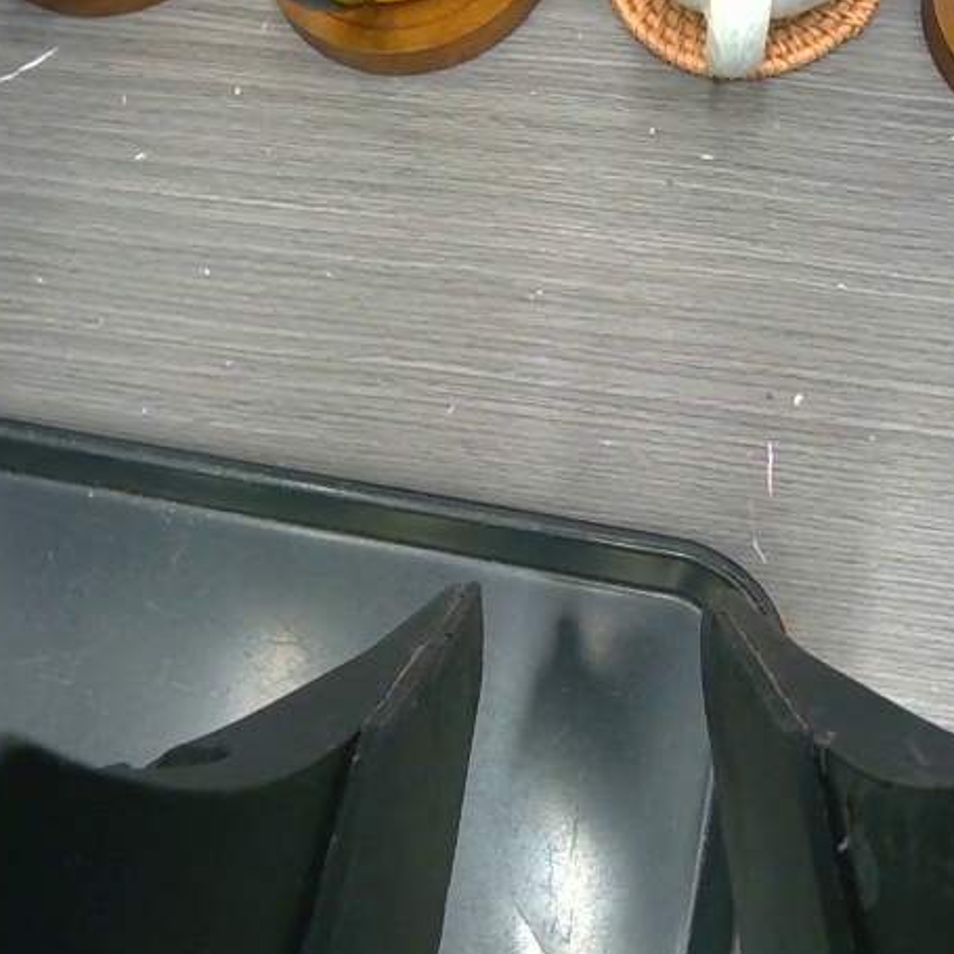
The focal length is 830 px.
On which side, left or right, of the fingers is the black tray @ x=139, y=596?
Left
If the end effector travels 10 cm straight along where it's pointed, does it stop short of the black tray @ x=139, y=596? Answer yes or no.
No
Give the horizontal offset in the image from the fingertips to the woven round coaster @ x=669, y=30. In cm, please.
Right 2.6 cm
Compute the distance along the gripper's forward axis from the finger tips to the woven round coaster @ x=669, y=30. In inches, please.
~9.0 in
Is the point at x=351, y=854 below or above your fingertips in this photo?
Below
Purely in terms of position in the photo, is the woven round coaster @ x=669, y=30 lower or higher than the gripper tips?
Higher
